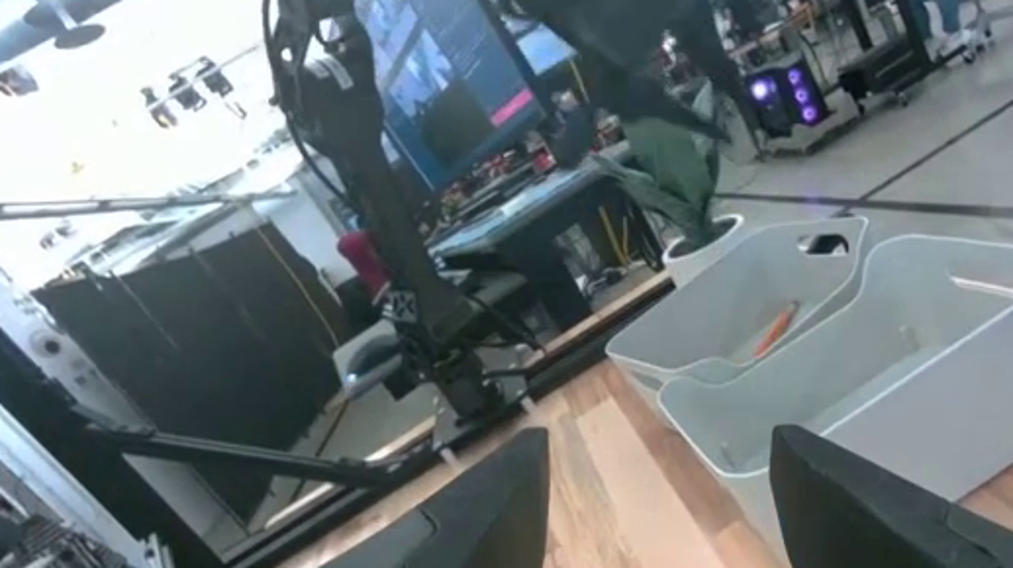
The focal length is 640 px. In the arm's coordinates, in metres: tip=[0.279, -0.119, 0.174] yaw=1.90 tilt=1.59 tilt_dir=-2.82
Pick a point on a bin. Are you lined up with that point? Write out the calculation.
Bin: pixel (931, 377)
Going straight down, the gripper lands: below the picture
Error right in the picture ~ 0.099 m
Error up in the picture ~ 0.163 m
Picture right, in the arm's axes = (cos(yaw), sin(yaw)) = (cos(1.90), sin(1.90)) = (-0.323, 0.946)
Picture up, in the arm's axes = (-sin(yaw), cos(yaw)) = (-0.946, -0.323)
Move = error right * picture right + error up * picture up = 0.099 * (-0.323, 0.946) + 0.163 * (-0.946, -0.323) = (-0.186, 0.041) m
New position = tip + move = (0.279, -0.119) + (-0.186, 0.041) = (0.093, -0.078) m
Length of the move = sqrt((-0.186)**2 + 0.041**2) = 0.190 m
Lined up (within 0.02 m)? 0.190 >= 0.02, so no
